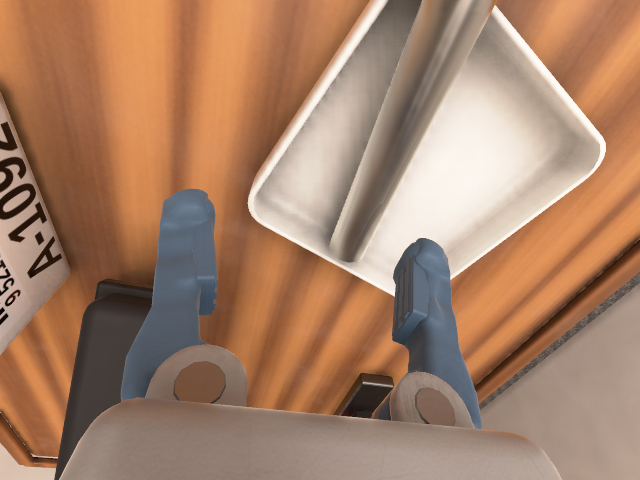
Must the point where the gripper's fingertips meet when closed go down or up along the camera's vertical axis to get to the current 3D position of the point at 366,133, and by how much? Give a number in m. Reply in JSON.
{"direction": "up", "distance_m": 0.053}

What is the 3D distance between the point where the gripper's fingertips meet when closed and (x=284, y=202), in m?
0.065

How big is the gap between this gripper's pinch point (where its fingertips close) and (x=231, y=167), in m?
0.078

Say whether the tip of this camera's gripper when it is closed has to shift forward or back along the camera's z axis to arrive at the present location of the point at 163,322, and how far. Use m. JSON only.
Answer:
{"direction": "back", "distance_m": 0.053}

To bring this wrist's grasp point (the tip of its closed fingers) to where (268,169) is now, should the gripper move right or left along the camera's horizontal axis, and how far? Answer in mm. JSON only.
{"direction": "left", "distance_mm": 21}

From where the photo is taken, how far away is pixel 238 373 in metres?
0.063

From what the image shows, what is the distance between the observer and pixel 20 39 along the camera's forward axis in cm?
13.5

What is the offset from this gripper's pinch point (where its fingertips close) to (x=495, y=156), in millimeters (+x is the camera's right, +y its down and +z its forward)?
(98, -44, 46)

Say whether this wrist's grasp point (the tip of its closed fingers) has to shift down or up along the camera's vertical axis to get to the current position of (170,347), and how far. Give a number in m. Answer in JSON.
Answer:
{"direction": "down", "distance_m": 0.024}

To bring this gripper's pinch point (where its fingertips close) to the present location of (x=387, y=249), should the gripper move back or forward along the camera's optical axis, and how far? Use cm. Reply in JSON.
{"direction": "forward", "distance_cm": 8.4}

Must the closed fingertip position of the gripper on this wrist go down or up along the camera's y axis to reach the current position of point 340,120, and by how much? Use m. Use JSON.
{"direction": "up", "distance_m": 0.058}

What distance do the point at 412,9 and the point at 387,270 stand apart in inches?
5.64

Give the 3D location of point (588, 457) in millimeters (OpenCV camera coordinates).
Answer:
(1316, 1066, 1535)

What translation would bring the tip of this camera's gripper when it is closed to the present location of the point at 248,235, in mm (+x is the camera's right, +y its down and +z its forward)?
(-43, -2, 78)

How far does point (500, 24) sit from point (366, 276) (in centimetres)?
13.2

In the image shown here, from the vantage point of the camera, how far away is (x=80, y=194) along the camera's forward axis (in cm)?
18.1

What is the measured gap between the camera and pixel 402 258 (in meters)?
0.123

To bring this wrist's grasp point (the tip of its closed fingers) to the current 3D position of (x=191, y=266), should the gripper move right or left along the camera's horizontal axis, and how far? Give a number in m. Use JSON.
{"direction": "left", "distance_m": 0.031}

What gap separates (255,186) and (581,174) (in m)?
0.159

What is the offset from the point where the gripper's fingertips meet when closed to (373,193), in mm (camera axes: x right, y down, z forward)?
(28, -20, 23)
